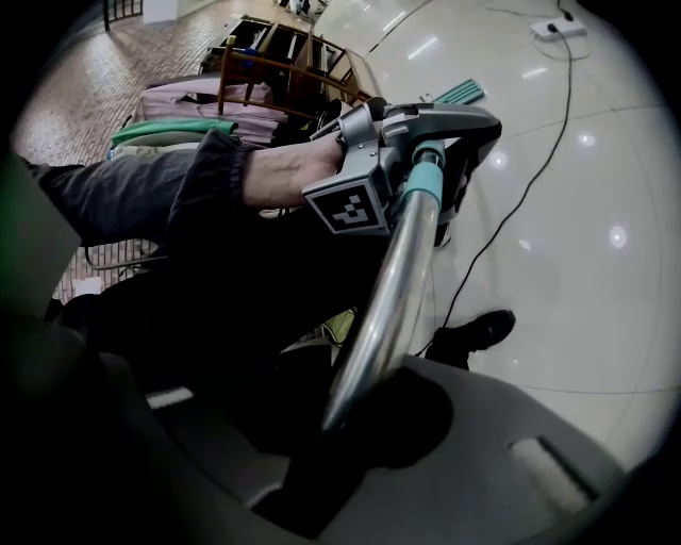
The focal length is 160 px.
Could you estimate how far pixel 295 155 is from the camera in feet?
0.435

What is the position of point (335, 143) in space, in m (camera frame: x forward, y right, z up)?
(0.126, -0.006, 0.120)

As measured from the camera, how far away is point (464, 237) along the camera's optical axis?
45.7cm

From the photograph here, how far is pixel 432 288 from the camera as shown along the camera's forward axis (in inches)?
21.78

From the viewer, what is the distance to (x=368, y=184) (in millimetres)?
106

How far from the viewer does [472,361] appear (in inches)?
16.72

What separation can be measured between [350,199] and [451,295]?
55.0 centimetres

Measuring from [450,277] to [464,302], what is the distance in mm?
100

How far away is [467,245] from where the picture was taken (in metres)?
0.450

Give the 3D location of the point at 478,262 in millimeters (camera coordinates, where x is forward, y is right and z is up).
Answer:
(426, 438, 30)

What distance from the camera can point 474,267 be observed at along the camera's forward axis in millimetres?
437

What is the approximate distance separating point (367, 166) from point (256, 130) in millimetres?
1162

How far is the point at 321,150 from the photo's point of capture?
13.0cm

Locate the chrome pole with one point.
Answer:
(388, 286)
